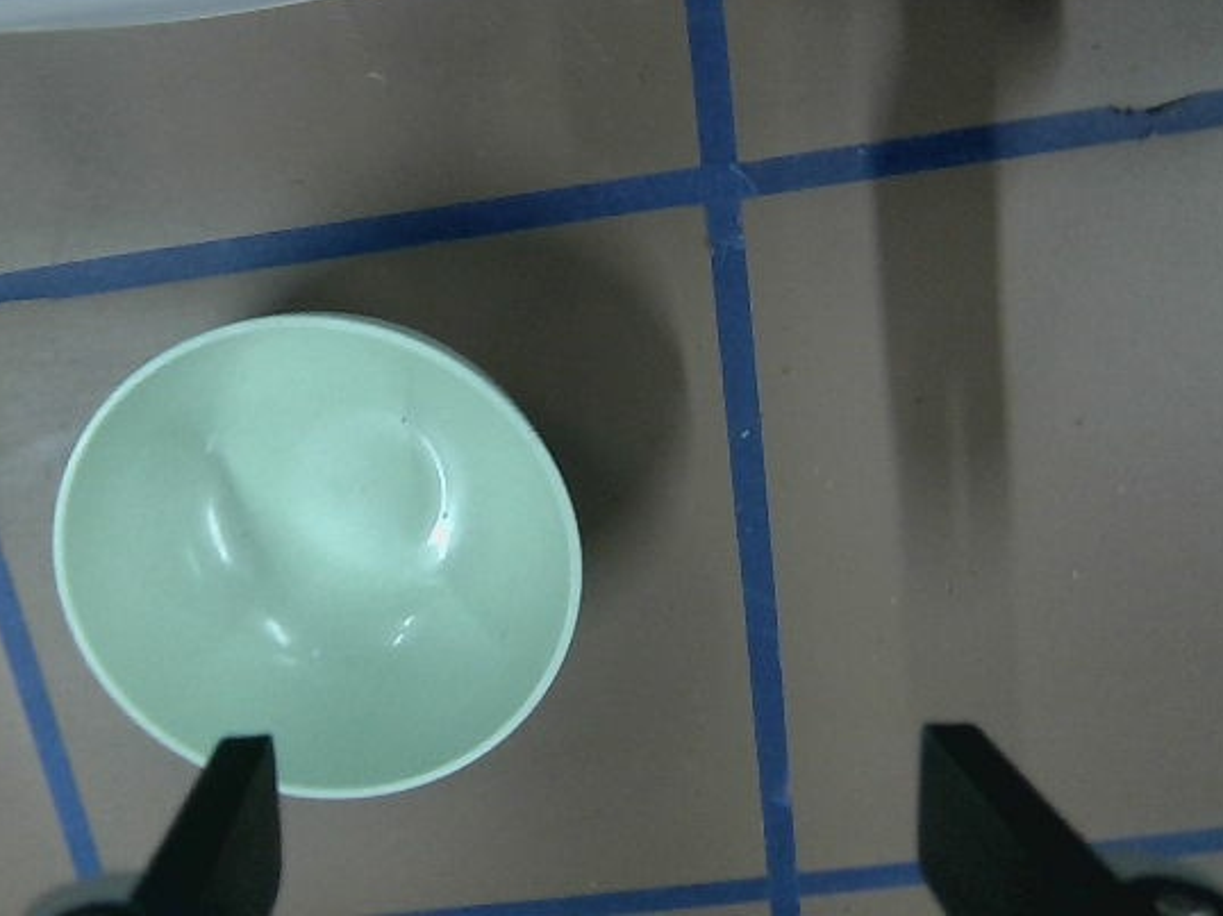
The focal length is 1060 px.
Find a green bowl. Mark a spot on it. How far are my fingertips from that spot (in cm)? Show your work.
Where the fingertips would meet: pixel (591, 751), depth ≈ 16.0 cm
Green bowl: pixel (319, 542), depth ≈ 32.4 cm
Ahead = object depth − fingertip depth = 32.4 − 16.0 = 16.4 cm
Right of the fingertips ≈ -7.1 cm
Down from the fingertips ≈ -0.5 cm
Distance = √(ahead² + right² + down²) = √(16.4² + (-7.1)² + (-0.5)²) = 17.9 cm
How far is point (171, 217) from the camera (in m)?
0.300
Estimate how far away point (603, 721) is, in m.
0.342
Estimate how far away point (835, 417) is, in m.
0.309
